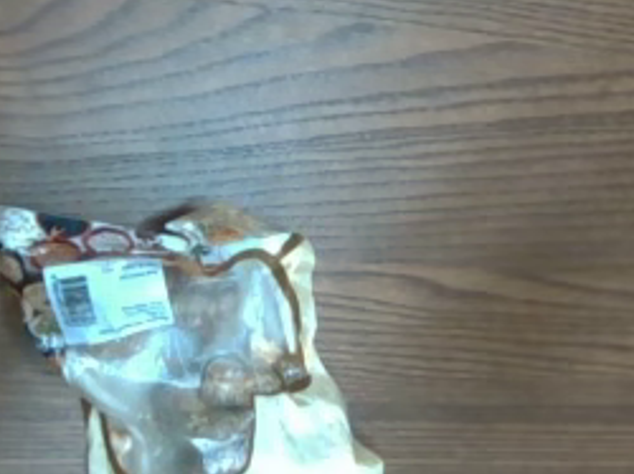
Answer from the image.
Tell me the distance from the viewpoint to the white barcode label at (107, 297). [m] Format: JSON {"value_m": 0.349}
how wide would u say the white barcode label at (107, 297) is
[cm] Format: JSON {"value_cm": 4.9}
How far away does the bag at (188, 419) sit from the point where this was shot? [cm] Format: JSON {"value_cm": 37.7}
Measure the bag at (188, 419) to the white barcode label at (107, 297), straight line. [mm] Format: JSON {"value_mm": 71}
